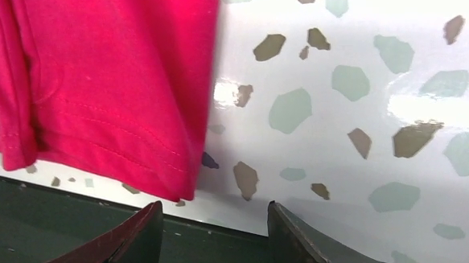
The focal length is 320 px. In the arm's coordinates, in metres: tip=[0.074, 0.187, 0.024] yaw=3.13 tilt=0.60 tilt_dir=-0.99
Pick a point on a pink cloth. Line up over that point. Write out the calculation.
Pink cloth: pixel (84, 71)
Spot straight below the gripper: (227, 195)
Offset right in the picture ~ -0.073 m
Offset up in the picture ~ 0.061 m
Picture right, in the arm's axes = (cos(yaw), sin(yaw)) = (cos(3.13), sin(3.13)) = (-1.000, 0.012)
Picture up, in the arm's axes = (-sin(yaw), cos(yaw)) = (-0.012, -1.000)
Move = offset right * picture right + offset up * picture up = -0.073 * (-1.000, 0.012) + 0.061 * (-0.012, -1.000) = (0.072, -0.062) m
Target = tip + move = (0.074, 0.187) + (0.072, -0.062) = (0.146, 0.125) m
Length of the move = sqrt(0.072**2 + (-0.062)**2) = 0.095 m
Already lined up (within 0.02 m)? 0.095 >= 0.02, so no
